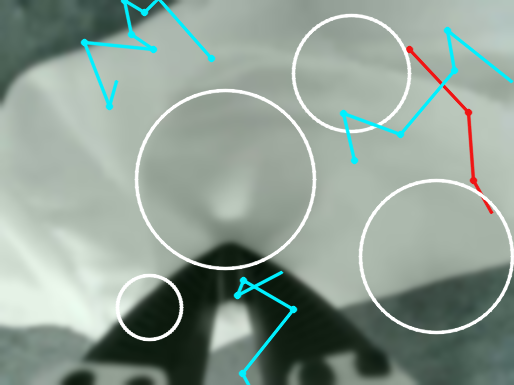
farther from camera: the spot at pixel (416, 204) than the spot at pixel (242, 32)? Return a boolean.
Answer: true
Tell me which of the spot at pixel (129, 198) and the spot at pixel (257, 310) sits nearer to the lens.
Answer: the spot at pixel (257, 310)
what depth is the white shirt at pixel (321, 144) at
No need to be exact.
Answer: 0.11 m
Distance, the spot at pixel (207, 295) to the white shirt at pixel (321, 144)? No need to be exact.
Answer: 0.06 m
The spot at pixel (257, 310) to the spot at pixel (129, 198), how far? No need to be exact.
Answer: 0.05 m
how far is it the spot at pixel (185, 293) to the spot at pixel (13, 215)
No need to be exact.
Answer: 0.06 m
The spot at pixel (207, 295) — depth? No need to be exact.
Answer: 0.10 m
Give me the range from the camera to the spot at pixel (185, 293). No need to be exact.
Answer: 0.10 m
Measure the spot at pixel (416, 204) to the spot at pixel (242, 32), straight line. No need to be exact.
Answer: 0.08 m
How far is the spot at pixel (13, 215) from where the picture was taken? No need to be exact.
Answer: 0.11 m
